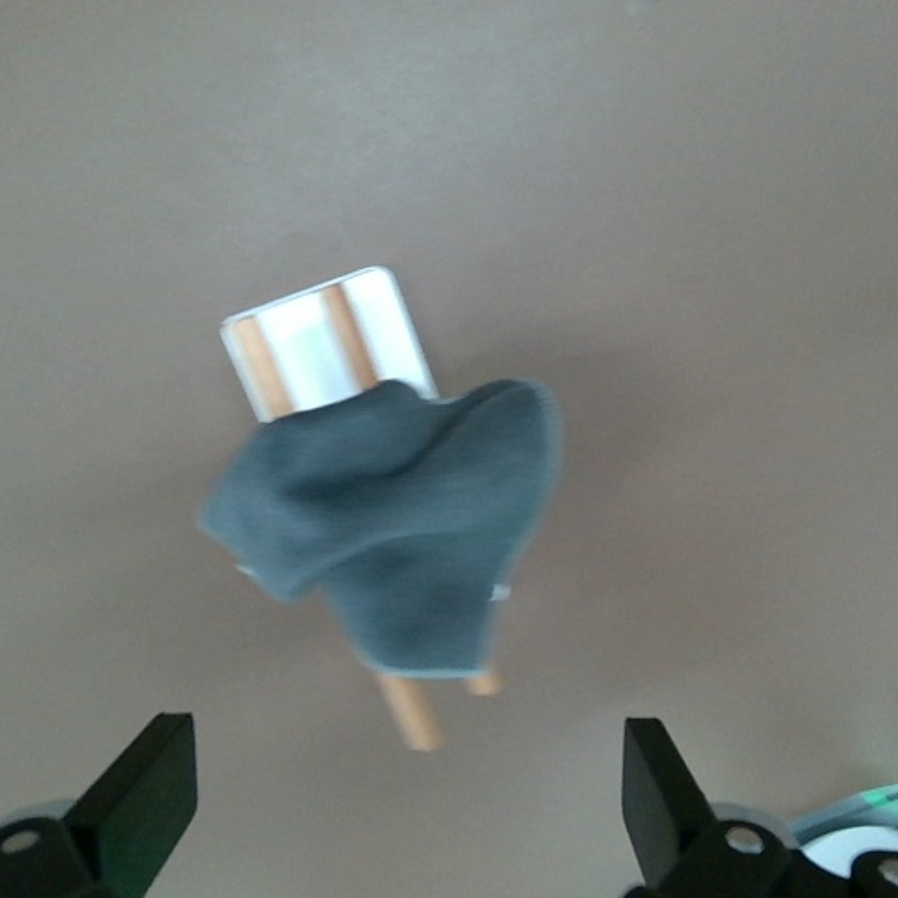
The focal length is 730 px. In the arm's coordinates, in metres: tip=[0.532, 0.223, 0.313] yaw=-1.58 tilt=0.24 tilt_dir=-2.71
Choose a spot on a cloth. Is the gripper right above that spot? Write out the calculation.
Cloth: pixel (397, 500)
Spot straight below the gripper: (393, 464)
Error right in the image ≈ 0.001 m
Error up in the image ≈ -0.014 m
Image right, in the arm's axes = (cos(yaw), sin(yaw)) = (cos(-1.58), sin(-1.58)) = (-0.009, -1.000)
Image up, in the arm's axes = (-sin(yaw), cos(yaw)) = (1.000, -0.009)
Move = error right * image right + error up * image up = 0.001 * (-0.009, -1.000) + (-0.014) * (1.000, -0.009) = (-0.014, -0.001) m
New position = tip + move = (0.532, 0.223) + (-0.014, -0.001) = (0.518, 0.222) m
Distance to move = sqrt((-0.014)^2 + (-0.001)^2) = 0.014 m
Lined up (within 0.02 m)? 0.014 < 0.02, so yes
